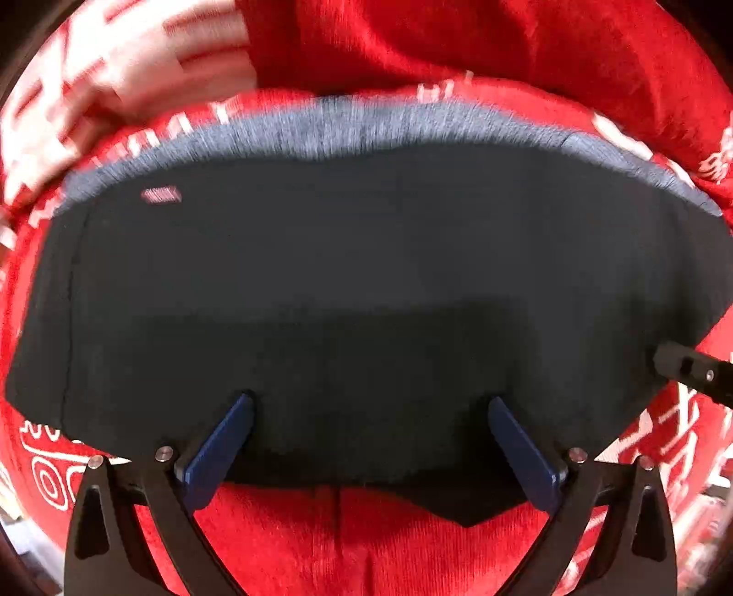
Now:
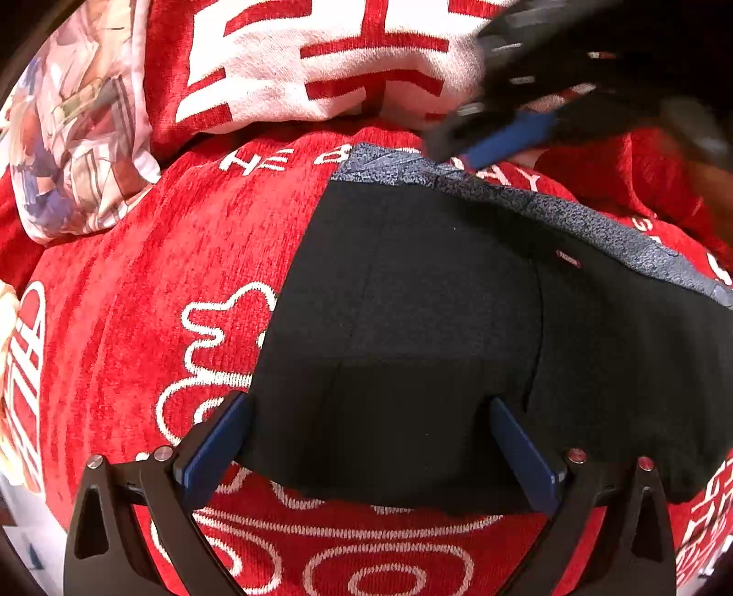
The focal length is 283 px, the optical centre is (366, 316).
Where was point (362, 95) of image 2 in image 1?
[93, 122]
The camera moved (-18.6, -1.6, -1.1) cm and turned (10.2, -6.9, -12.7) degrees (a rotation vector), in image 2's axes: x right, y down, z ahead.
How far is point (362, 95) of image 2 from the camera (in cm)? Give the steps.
Same point in image 1: (93, 122)
Lens distortion: too large to triangulate
Depth by eye ≈ 18.2 cm
